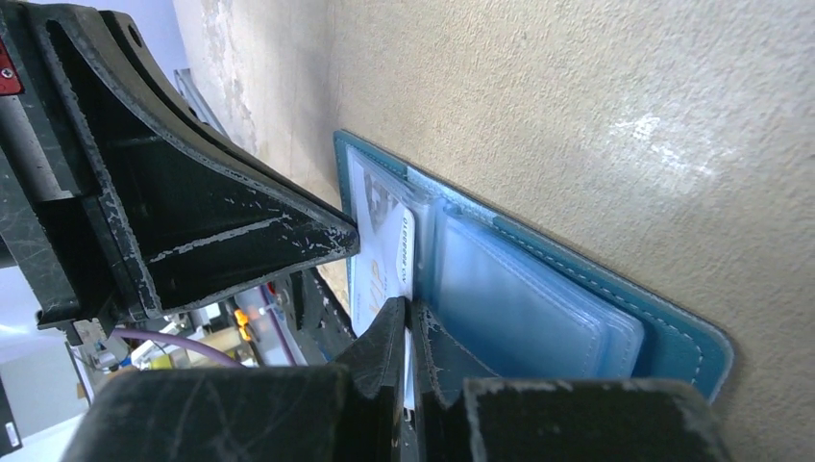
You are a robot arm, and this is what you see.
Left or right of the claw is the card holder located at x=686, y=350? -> right
